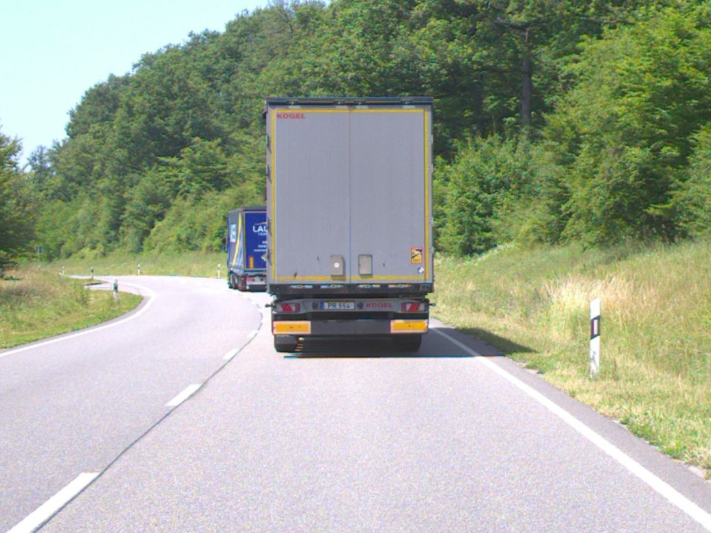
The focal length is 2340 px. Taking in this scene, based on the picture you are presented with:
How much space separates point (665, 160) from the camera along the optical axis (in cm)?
6447

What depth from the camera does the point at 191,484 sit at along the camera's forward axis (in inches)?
619

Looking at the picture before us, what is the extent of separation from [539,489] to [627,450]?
11.3ft

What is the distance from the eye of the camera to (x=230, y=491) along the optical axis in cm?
1520

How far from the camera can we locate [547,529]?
1310 cm

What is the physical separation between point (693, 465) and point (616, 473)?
0.93 metres

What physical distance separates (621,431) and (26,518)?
7866mm

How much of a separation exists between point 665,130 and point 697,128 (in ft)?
3.51

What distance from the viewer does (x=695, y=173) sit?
201 ft

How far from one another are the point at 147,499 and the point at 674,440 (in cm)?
616

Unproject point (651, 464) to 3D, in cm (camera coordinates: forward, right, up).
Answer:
(1733, 220, -146)

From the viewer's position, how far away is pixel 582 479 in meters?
16.2

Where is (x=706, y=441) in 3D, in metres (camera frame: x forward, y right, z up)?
(19.18, 2.88, -1.43)

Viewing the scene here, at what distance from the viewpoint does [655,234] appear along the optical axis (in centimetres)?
7221

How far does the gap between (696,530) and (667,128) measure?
52255 millimetres

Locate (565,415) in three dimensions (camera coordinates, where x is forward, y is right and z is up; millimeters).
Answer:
(22489, 2023, -1430)

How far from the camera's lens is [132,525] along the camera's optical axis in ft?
43.3

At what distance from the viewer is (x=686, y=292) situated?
150ft
